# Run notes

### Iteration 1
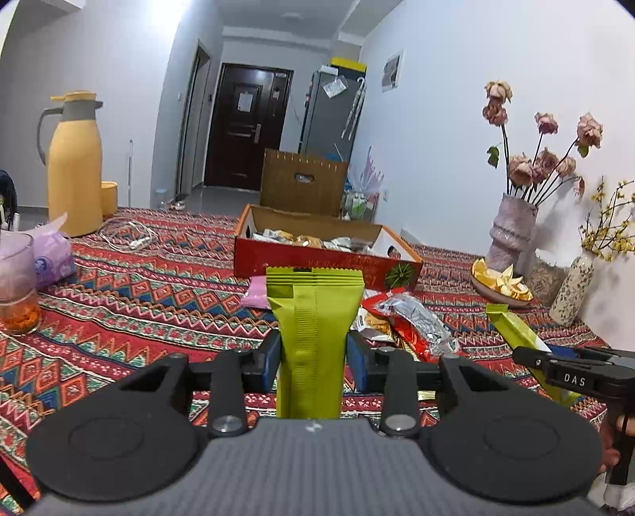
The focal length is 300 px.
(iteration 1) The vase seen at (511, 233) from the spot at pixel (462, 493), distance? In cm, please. 87.8

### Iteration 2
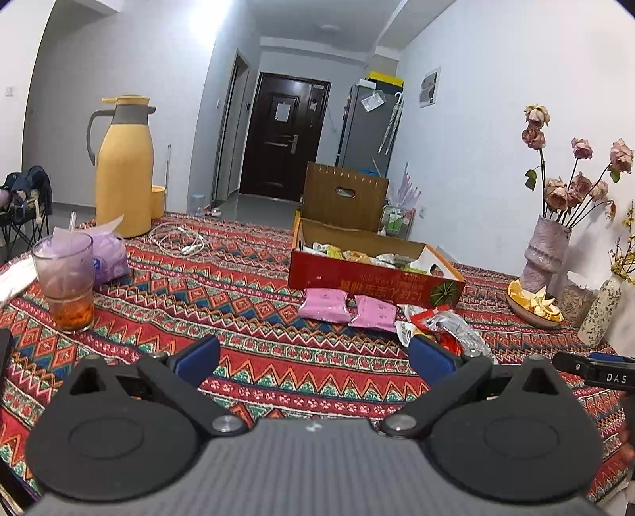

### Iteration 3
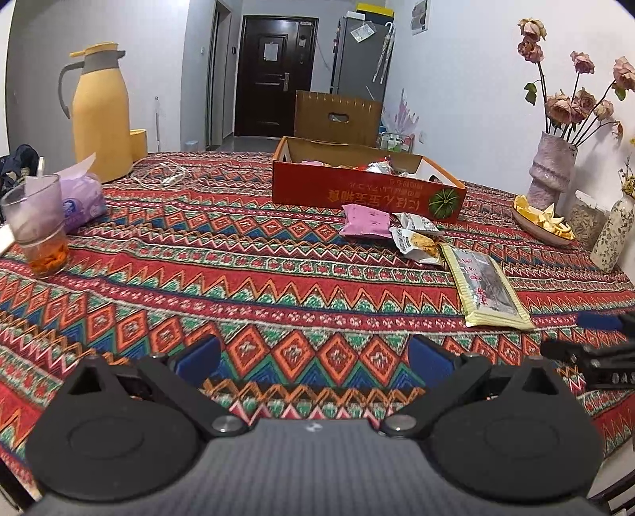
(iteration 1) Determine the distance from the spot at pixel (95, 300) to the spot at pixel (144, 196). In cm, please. 267.4
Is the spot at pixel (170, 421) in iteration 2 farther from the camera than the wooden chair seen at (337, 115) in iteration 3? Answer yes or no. No.
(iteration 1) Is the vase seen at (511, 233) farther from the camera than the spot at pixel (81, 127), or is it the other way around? vase seen at (511, 233)
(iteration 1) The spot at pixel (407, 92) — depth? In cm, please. 177.5
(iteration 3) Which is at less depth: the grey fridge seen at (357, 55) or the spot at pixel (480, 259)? spot at pixel (480, 259)
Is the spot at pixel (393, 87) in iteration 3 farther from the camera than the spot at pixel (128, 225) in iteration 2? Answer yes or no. Yes.
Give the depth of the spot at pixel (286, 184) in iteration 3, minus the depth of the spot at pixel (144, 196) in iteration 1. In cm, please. -206.4
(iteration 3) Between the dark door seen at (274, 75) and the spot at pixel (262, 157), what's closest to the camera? spot at pixel (262, 157)
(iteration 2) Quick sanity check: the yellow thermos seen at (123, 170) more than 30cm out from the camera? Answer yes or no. Yes.
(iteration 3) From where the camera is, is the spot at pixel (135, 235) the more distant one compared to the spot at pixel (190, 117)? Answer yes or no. No.
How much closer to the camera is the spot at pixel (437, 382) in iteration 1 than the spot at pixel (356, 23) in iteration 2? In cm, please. 265.8
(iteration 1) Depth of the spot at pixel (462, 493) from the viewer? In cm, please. 3.5
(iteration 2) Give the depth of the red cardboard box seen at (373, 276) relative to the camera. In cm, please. 49.4
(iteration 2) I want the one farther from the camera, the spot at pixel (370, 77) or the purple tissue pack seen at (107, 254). spot at pixel (370, 77)
